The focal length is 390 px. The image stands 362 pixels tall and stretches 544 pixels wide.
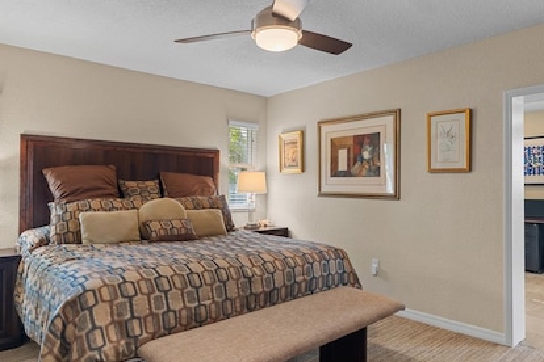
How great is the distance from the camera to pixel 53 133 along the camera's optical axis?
3.84 metres

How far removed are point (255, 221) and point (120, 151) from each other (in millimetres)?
1987

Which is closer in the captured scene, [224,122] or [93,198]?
[93,198]

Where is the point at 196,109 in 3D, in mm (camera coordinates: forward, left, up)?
(4815, 900, 858)

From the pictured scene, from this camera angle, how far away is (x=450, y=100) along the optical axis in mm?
3467

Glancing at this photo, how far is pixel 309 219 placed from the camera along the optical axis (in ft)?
15.8

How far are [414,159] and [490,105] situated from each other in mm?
821

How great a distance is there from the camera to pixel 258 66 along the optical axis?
4115mm

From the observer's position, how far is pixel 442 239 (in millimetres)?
3488

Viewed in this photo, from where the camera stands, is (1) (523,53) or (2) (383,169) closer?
(1) (523,53)

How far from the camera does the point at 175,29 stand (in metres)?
3.16

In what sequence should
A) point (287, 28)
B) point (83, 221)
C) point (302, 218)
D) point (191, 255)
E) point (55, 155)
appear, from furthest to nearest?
point (302, 218) → point (55, 155) → point (83, 221) → point (191, 255) → point (287, 28)

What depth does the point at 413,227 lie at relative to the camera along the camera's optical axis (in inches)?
147

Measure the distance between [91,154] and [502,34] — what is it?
152 inches

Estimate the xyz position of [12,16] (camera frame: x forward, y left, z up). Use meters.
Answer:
(2.99, 1.88, 1.19)

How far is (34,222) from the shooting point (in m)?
3.69

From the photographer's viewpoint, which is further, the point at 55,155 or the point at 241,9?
the point at 55,155

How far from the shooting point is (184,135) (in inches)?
186

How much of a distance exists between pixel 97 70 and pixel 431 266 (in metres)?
3.81

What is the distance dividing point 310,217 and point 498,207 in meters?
2.20

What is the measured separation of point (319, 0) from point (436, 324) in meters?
2.93

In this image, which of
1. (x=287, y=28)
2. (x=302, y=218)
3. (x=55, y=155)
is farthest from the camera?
(x=302, y=218)

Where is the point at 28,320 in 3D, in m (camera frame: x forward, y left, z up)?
(2.71, 1.63, -0.94)
